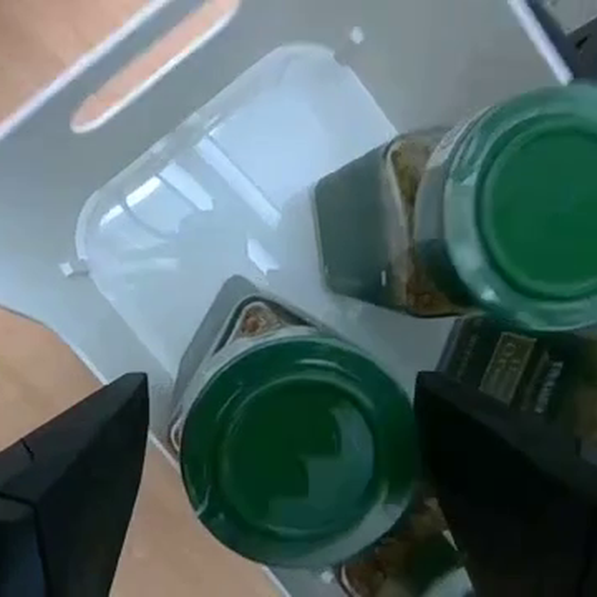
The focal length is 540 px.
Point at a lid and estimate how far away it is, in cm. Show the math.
Position in the image: (300, 438)
Edge pixels: (183, 451), (415, 451)
Apparent size = 415 - 183 = 232 px
True size ≈ 4.2 cm
Distance from the camera = focal length × true size / apparent size = 540 × 4.2 / 232 = 9.8 cm
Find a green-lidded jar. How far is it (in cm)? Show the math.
Position in the image: (503, 216)
Edge pixels: (479, 114), (521, 325)
Apparent size = √((521 - 479)² + (325 - 114)²) = 215 px
True size ≈ 3.8 cm
Distance from the camera = focal length × true size / apparent size = 540 × 3.8 / 215 = 9.5 cm
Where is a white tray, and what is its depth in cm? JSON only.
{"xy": [108, 218], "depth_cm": 19.6}
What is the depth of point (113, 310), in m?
0.20
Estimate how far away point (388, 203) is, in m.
0.12
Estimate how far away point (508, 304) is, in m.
0.09
